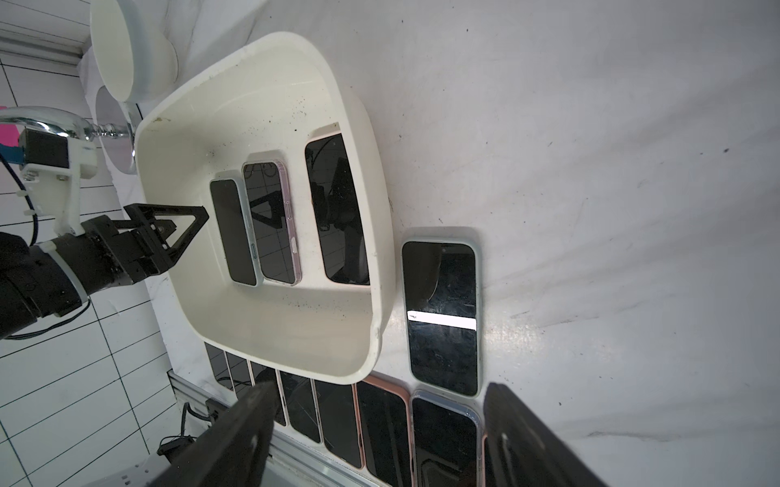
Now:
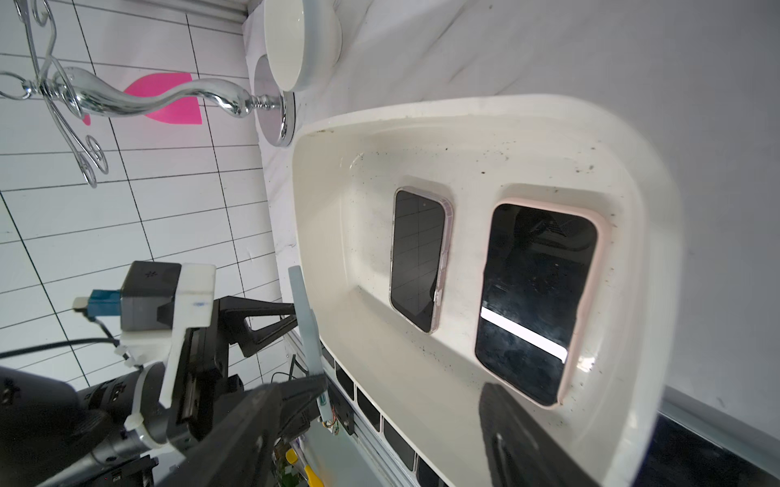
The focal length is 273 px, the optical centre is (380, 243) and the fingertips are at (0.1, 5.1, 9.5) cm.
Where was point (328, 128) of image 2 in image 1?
[161, 115]
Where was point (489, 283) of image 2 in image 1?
[316, 209]
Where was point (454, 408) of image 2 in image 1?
[332, 332]
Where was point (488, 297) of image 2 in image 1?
[319, 221]
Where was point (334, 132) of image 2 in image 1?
[171, 121]
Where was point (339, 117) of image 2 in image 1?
[165, 100]
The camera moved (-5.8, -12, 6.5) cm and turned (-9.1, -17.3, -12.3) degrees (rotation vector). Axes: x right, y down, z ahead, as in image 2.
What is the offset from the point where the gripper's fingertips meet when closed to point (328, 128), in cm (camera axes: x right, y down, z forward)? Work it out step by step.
In image 1: (161, 115)
Lens distortion: small
With the camera's turn undone = (161, 115) rotated by (9.1, 17.3, 12.3) degrees = (291, 50)
Parallax in y = 50 - 128 = -78 px
Pixels from centre = 50 - 243 = -193 px
Depth = (focal length × move down - pixels from centre × move ahead) / parallax = (273 × (-12) - (-193) × 6.5) / (-78) = (-3276 - (-1254.5)) / (-78) = -2021.5 / (-78) = 25.9 cm
Right of the camera ≈ -5.0 cm
Down from the camera ≈ -10.2 cm
From the fingertips = (right, down, depth) - fingertips = (-5.0, -10.2, 25.9) - (0.1, 5.1, 9.5) = (-5.1, -15.3, 16.4) cm
Between the fingers? no
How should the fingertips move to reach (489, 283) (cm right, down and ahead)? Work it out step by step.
In image 1: (316, 209)
Lens distortion: small
With the camera's turn undone = (316, 209) rotated by (9.1, 17.3, 12.3) degrees = (412, 161)
Parallax in y = 161 - 283 = -122 px
Pixels from centre = 161 - 243 = -82 px
Depth = (focal length × move down - pixels from centre × move ahead) / parallax = (273 × (-12) - (-82) × 6.5) / (-122) = (-3276 - (-533)) / (-122) = -2743 / (-122) = 22.5 cm
Right of the camera ≈ 9.0 cm
Down from the camera ≈ 3.1 cm
From the fingertips = (right, down, depth) - fingertips = (9.0, 3.1, 22.5) - (0.1, 5.1, 9.5) = (8.9, -2.0, 13.0) cm
Between the fingers? no
